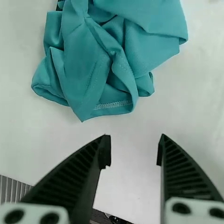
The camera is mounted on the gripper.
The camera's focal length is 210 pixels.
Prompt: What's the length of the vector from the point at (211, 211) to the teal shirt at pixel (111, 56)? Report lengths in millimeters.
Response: roughly 162 mm

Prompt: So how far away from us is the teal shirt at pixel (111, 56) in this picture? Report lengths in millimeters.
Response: Close to 204 mm.

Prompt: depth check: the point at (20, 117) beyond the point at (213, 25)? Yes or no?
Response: yes

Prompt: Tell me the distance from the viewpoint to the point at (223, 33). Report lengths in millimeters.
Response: The point at (223, 33) sits about 206 mm away.

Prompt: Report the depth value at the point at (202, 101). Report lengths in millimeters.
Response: The depth is 224 mm.

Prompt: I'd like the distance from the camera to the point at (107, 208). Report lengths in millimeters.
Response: 287 mm, roughly.

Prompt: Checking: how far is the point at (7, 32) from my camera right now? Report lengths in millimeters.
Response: It's 270 mm away.

